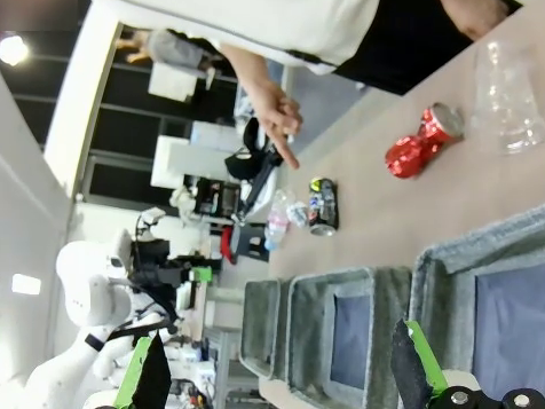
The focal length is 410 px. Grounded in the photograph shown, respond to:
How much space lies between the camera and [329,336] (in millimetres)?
751

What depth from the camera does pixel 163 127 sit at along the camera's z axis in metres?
5.57

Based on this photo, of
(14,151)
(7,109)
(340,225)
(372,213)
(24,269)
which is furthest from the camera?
(24,269)

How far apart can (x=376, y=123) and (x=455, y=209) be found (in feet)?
0.93

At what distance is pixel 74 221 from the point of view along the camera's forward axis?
16.741 ft

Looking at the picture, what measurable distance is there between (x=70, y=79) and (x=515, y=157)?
19.266ft

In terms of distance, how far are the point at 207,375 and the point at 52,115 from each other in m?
4.30

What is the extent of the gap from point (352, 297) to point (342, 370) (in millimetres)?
131

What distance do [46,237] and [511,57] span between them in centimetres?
487.1

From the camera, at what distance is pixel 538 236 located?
0.32 metres

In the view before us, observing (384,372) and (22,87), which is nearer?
(384,372)

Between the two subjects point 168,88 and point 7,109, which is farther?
point 168,88

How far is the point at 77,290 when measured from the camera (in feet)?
2.54

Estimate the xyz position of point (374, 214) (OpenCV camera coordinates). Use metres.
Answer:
(0.173, 0.016, 0.693)

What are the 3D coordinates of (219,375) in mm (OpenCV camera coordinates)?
(-296, 949, 2186)

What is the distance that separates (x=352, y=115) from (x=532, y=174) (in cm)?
223.7

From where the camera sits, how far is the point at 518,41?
1.350 feet

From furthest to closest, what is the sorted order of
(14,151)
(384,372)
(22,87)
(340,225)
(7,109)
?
(22,87) → (14,151) → (7,109) → (340,225) → (384,372)

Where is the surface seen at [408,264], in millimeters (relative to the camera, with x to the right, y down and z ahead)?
(197, 85, 580)

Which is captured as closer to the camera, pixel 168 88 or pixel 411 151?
pixel 411 151

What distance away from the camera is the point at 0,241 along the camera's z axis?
3.03 metres

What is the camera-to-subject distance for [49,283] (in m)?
4.52

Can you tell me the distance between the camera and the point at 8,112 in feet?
9.49
